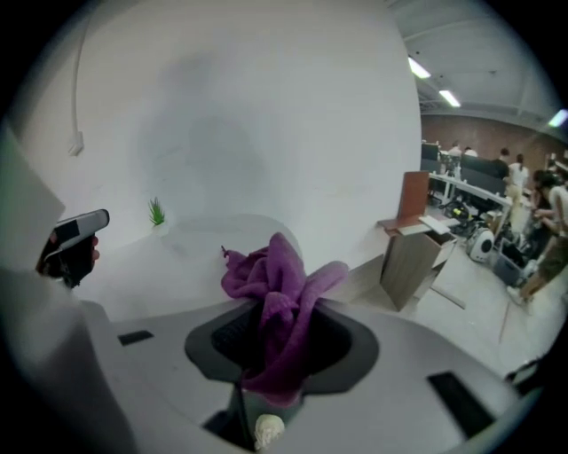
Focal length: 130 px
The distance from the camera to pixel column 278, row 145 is 45 centimeters.
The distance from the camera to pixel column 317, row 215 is 62 centimeters.
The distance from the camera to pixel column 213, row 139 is 38 centimeters.
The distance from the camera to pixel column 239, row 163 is 44 centimeters.
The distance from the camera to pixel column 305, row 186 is 55 centimeters.
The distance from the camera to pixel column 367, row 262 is 96 centimeters.
